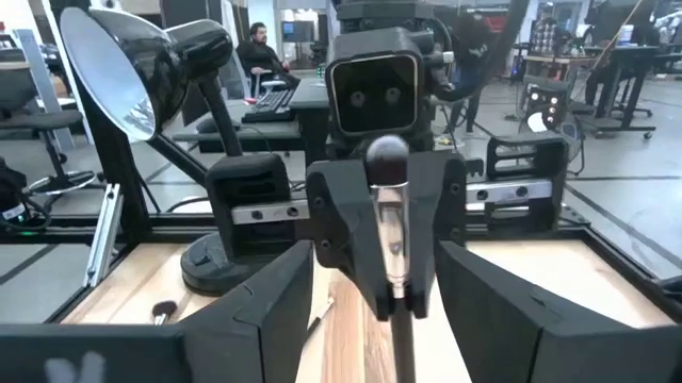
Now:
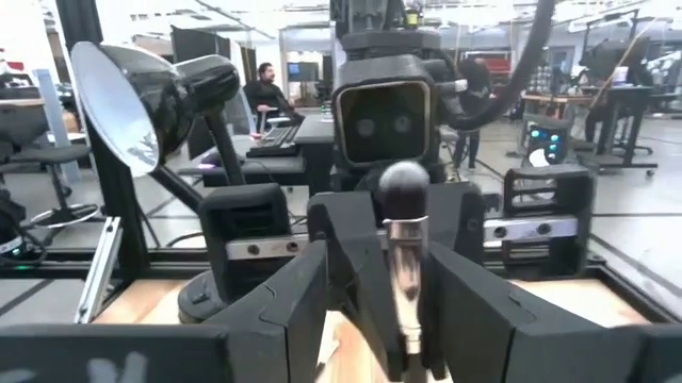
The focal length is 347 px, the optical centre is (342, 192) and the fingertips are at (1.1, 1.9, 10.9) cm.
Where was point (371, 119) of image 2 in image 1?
[363, 91]
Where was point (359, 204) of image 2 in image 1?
[353, 172]
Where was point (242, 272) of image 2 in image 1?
[247, 235]
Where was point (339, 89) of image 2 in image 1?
[332, 64]
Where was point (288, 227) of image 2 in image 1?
[288, 193]
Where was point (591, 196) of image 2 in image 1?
[567, 160]
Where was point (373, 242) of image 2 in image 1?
[365, 206]
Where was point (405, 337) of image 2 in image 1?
[391, 284]
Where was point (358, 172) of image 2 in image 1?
[352, 142]
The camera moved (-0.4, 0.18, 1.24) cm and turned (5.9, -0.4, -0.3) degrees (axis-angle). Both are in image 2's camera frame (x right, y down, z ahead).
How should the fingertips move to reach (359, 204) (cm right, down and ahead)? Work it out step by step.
In image 1: (353, 172)
Lens distortion: small
Corrected for the turn = (353, 172) rotated by (-5.9, 0.4, 0.3) degrees = (355, 208)
Shift in x = 355 - 359 = -4 px, too small to triangulate
Depth by eye ≈ 14.8 cm
Right of the camera = (x - centre x) * depth / focal length = (359 - 342) * 14.8 / 347 = 0.7 cm
Down from the camera = (y - centre y) * depth / focal length = (204 - 192) * 14.8 / 347 = 0.5 cm
Offset = (right, down, depth) - fingertips = (0.7, 0.5, 14.8) - (1.1, 1.9, 10.9) = (-0.4, -1.4, 3.9) cm
Is that point where the fingertips would close? no
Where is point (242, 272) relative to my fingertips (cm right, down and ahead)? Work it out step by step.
In image 1: (247, 235)
Lens distortion: small
Corrected for the turn = (247, 235) rotated by (-5.9, 0.4, 0.3) degrees = (248, 271)
Shift in x = 248 - 242 = 6 px, too small to triangulate
Depth by eye ≈ 17.3 cm
Right of the camera = (x - centre x) * depth / focal length = (242 - 342) * 17.3 / 347 = -5.0 cm
Down from the camera = (y - centre y) * depth / focal length = (272 - 192) * 17.3 / 347 = 4.0 cm
Offset = (right, down, depth) - fingertips = (-5.0, 4.0, 17.3) - (1.1, 1.9, 10.9) = (-6.1, 2.1, 6.4) cm
Is that point where the fingertips would close? no
